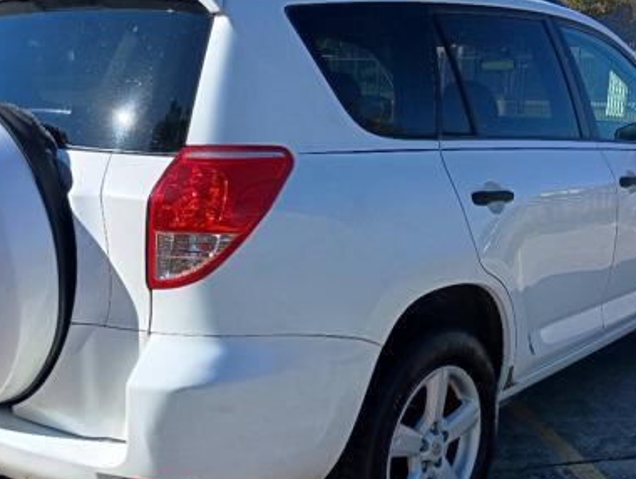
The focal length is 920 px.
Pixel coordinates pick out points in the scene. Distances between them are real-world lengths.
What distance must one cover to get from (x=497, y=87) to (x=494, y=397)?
1168 millimetres

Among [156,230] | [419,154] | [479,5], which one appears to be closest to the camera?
[156,230]

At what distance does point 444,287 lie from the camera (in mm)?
2912

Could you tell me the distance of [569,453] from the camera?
4.00 metres

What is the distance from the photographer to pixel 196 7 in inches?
100

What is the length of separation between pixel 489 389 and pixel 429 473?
1.25 feet

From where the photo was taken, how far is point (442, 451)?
311 cm

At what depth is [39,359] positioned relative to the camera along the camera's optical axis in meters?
2.45

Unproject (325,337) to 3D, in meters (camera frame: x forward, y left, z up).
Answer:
(2.51, -0.02, -0.27)

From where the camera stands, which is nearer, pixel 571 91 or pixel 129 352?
pixel 129 352

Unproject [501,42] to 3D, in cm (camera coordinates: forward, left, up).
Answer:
(359, -72, 77)

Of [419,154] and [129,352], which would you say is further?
[419,154]

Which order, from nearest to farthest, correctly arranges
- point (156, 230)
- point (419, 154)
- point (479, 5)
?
point (156, 230) → point (419, 154) → point (479, 5)

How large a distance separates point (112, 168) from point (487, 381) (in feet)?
5.09

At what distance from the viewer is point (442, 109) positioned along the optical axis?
123 inches

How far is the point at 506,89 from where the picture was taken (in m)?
3.53

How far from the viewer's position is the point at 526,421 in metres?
4.38

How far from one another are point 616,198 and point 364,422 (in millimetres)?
1834

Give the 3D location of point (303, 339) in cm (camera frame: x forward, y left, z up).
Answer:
(246, 4, -27)

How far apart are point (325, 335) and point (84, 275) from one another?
0.66 m

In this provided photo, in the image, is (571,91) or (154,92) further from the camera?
(571,91)

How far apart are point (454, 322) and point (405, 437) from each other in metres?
0.44

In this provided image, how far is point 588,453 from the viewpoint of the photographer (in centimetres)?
401
